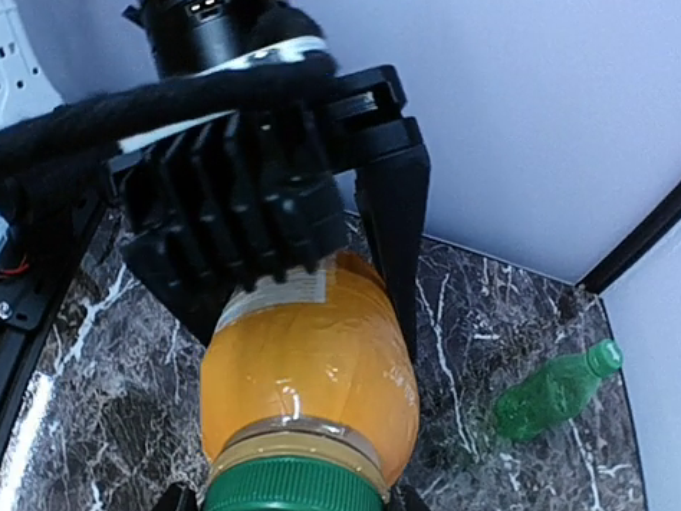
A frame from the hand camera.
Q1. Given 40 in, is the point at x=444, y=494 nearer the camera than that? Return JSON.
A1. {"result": true}

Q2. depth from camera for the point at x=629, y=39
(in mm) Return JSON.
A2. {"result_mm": 456}

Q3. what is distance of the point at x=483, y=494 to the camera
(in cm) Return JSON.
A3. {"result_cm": 43.6}

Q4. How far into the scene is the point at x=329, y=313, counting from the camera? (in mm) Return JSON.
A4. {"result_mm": 125}

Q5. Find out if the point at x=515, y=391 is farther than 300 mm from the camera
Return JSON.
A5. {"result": true}

